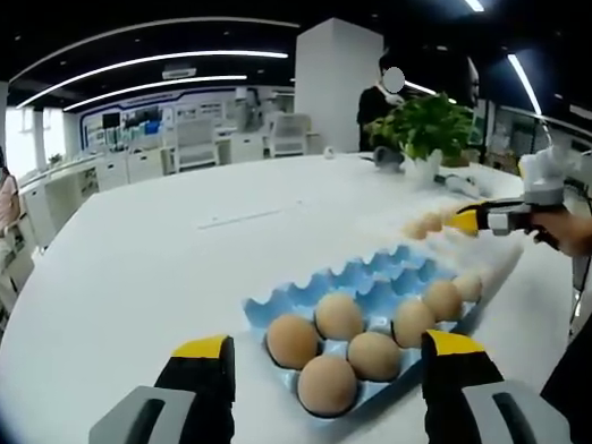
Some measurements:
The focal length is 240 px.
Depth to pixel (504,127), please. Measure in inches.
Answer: 158.6in.
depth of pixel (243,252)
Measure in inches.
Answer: 14.8in.
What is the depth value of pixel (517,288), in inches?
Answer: 9.4in.
